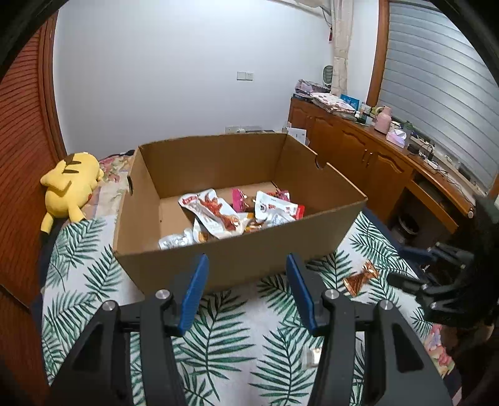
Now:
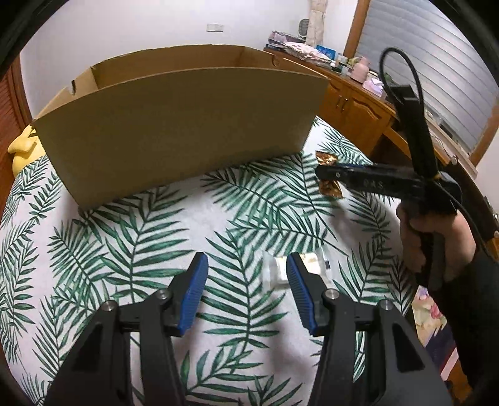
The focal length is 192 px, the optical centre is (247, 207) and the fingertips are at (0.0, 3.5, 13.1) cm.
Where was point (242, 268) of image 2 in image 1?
[287, 355]
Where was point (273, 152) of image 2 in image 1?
[313, 256]
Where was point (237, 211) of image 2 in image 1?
[285, 314]
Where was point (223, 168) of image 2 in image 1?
[274, 274]
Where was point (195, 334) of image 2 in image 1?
[254, 397]
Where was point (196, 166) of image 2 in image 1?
[253, 276]
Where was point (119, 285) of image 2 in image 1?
[196, 367]
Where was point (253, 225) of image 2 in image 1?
[296, 325]
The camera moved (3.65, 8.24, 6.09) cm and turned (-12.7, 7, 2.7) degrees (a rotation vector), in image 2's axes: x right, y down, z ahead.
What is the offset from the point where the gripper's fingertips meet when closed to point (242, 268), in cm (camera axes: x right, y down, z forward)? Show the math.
In image 1: (287, 355)
Lens distortion: too large to triangulate
Estimated depth: about 15.7 cm
Right of the camera: about -0.5 cm
Down from the camera: about 5.2 cm
Offset = (right, down, depth) - fingertips = (-0.5, 5.2, 15.7) - (0.0, 3.5, 13.1) = (-0.5, 1.7, 2.6) cm
Between the fingers? no
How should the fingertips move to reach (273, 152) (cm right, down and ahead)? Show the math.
In image 1: (313, 256)
Lens distortion: too large to triangulate
Estimated depth: about 24.3 cm
Right of the camera: about 3.3 cm
Down from the camera: about -7.2 cm
Offset = (right, down, depth) - fingertips = (3.3, -7.2, 24.3) - (0.0, 3.5, 13.1) = (3.3, -10.7, 11.2) cm
Between the fingers? no
